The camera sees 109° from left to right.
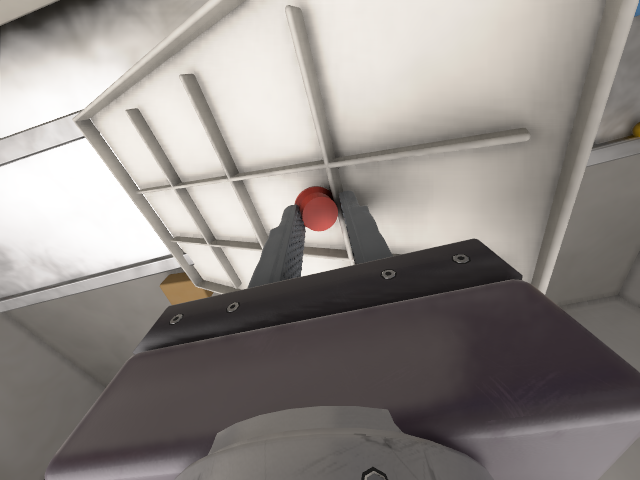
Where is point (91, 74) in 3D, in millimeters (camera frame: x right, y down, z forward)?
(-296, -215, 296)

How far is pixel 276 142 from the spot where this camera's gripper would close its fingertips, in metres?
0.07

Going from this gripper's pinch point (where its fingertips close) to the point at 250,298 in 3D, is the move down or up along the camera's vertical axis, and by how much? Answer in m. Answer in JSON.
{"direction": "down", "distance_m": 0.042}

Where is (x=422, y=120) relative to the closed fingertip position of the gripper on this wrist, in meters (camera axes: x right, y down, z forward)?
(0.058, -0.047, -0.051)

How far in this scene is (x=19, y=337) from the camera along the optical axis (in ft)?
5.54

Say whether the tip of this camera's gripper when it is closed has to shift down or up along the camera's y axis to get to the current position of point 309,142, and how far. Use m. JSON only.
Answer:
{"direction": "up", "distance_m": 0.052}

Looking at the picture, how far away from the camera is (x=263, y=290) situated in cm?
7.8

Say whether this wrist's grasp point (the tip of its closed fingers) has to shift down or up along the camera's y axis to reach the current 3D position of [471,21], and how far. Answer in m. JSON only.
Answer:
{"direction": "up", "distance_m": 0.076}

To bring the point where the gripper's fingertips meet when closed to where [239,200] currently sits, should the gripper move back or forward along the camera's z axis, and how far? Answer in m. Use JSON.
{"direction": "forward", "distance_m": 0.049}

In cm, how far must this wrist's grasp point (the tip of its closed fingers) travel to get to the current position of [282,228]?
5.0

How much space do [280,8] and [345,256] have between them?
0.18 meters

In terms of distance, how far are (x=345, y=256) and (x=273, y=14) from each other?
0.577 ft

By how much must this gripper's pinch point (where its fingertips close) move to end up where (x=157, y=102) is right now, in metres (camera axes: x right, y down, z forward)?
(-0.164, -0.115, 0.044)

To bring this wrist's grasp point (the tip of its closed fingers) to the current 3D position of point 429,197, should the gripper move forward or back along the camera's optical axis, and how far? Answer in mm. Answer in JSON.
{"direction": "back", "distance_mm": 28}

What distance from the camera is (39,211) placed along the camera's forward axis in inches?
15.21

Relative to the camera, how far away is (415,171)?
0.15m

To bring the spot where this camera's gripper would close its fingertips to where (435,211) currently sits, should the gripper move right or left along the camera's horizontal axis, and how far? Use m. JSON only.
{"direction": "right", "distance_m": 0.079}

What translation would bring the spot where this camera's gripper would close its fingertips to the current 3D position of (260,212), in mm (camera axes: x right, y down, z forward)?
(-67, -8, 66)

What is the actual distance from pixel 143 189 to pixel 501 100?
16.38 inches

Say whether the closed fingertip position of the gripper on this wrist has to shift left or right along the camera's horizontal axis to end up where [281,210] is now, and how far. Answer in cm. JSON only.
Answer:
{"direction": "left", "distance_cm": 4.1}
